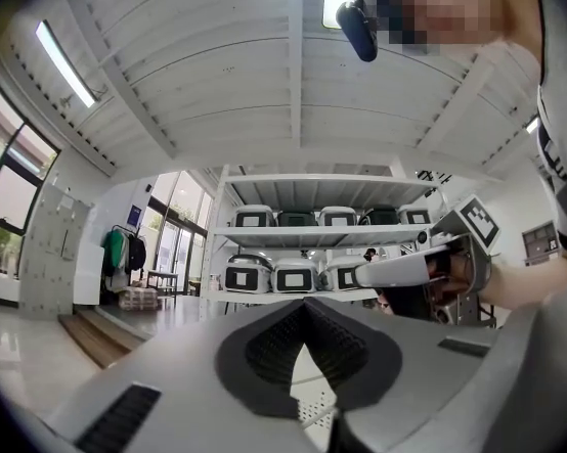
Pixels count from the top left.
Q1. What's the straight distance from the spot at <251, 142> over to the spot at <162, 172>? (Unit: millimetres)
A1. 1579 mm

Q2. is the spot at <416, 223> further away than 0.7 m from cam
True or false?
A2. True

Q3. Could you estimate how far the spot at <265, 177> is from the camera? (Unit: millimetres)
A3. 1138 mm

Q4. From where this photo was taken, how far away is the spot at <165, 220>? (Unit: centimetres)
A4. 385.0 cm

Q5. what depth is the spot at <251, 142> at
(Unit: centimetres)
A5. 196.6 cm

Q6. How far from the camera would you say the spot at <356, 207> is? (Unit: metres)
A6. 1.592 m

